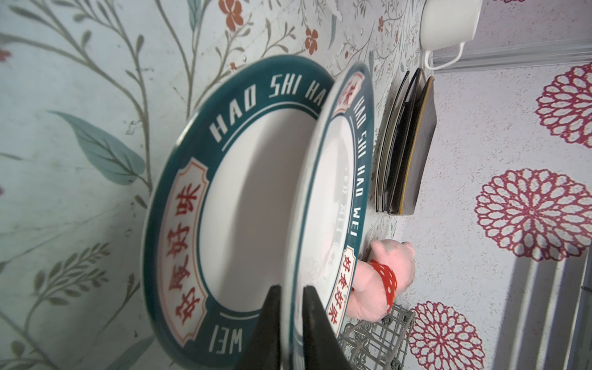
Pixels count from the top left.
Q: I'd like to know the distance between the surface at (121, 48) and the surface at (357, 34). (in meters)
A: about 0.228 m
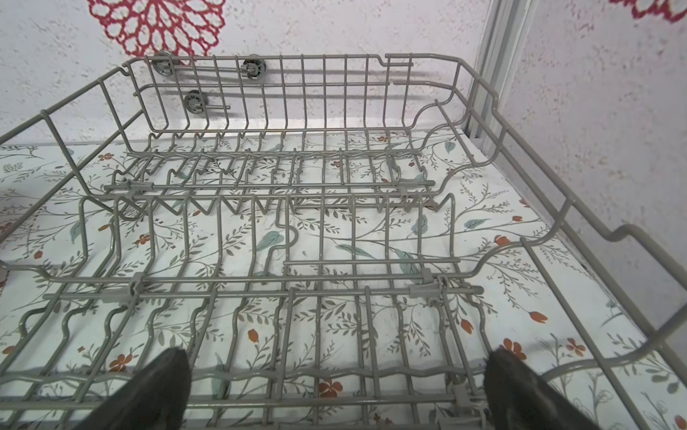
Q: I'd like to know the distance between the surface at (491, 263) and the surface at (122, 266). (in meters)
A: about 0.317 m
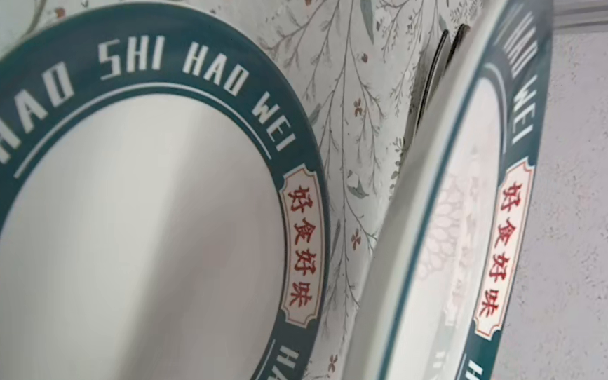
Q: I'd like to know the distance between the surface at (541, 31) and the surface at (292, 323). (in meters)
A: about 0.168 m
